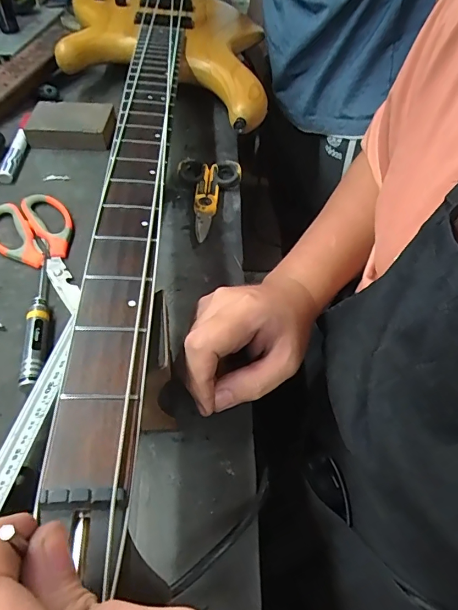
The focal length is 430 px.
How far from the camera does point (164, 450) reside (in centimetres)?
31.6

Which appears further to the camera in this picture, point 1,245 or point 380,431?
point 1,245

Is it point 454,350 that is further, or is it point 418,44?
point 418,44

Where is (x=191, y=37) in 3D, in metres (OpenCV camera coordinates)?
(-0.053, -0.381, 0.621)

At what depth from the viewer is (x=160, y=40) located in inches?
22.86

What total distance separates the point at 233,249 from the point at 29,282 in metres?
0.20

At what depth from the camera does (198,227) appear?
0.45m

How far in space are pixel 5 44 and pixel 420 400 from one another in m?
0.79

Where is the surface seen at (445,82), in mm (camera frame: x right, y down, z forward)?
(141, -145, 284)

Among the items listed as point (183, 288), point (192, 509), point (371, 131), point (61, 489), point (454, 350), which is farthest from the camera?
point (371, 131)

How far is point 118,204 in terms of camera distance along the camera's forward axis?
0.34 meters

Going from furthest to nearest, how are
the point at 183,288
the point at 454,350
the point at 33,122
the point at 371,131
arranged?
1. the point at 33,122
2. the point at 371,131
3. the point at 183,288
4. the point at 454,350

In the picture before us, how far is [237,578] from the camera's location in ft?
0.88

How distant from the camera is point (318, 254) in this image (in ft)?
1.32

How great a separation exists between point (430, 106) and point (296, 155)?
0.83 meters

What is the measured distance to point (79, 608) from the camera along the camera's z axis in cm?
13.1

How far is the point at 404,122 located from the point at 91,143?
379 mm

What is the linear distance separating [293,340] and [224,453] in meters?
0.10

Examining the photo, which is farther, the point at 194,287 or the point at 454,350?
the point at 194,287

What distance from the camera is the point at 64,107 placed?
22.22 inches

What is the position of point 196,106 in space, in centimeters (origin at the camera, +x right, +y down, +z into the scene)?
(-4.4, -26.7, 58.6)

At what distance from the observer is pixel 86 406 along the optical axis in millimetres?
222

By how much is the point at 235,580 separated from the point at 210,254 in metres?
0.28
